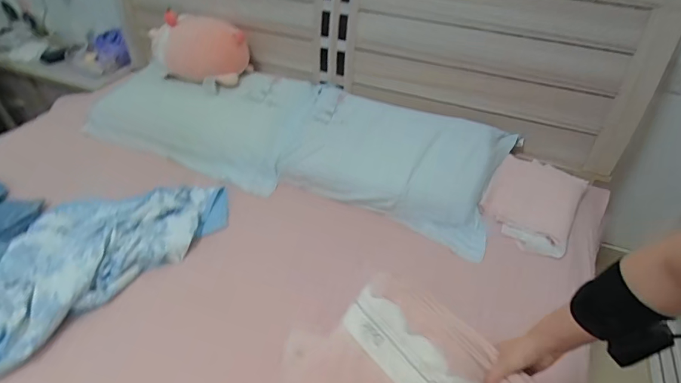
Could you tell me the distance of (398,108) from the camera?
127.7 centimetres

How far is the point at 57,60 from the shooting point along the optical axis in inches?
68.84

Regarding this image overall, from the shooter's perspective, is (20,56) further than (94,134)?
Yes

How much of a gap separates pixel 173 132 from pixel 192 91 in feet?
0.48

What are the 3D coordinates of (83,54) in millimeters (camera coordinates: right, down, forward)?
(-1105, -593, 1760)

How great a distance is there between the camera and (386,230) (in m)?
1.11

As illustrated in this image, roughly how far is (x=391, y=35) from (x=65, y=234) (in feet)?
3.56

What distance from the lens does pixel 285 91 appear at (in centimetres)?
135.3

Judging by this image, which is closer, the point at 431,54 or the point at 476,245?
the point at 476,245

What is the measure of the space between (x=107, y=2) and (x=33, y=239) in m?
1.18

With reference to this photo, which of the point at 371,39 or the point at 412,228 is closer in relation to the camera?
the point at 412,228

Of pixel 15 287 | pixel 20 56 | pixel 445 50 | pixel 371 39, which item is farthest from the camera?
pixel 20 56

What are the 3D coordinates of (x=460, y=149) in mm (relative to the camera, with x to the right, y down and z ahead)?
(377, -129, 1213)

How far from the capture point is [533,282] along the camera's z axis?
3.223ft

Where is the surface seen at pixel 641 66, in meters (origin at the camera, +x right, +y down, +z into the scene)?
(0.813, -0.336, 1.021)

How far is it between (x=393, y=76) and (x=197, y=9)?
0.76 meters

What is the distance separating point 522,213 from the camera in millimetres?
1066

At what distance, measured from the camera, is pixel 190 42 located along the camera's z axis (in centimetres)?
129.8

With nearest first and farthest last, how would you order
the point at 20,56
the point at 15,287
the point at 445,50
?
1. the point at 15,287
2. the point at 445,50
3. the point at 20,56

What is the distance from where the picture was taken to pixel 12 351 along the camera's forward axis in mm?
798

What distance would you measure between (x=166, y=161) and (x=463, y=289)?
1006 mm

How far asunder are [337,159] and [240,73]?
481 mm

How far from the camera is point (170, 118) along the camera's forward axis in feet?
4.25
